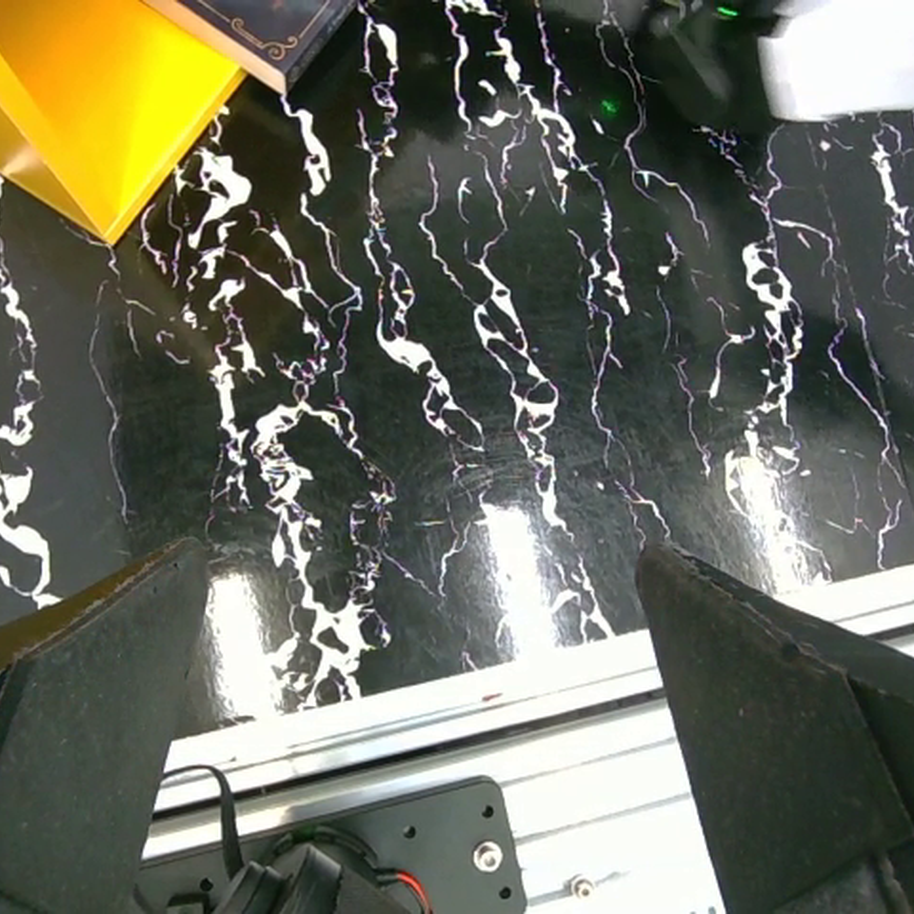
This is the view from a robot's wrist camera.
[request] Exercise: find the lateral displacement from the fingertips to the dark book.
[reply] left by 3.5 in
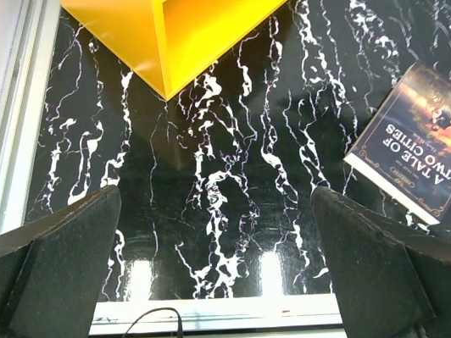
[request] Exercise: find the lateral displacement from the fingertips to the dark book.
[reply] right by 10.8 in
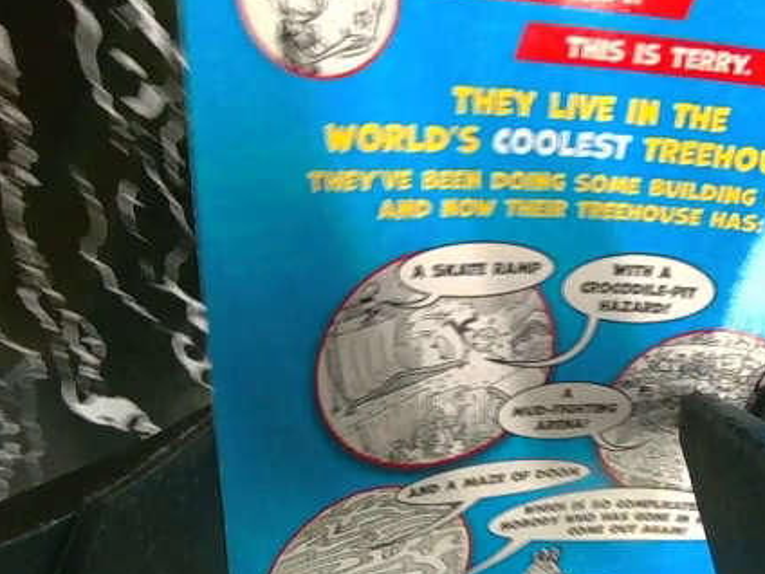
[request] Exercise: find the lateral displacement from the fingertips to the blue book at <553, 165>.
[reply] right by 0.5 in
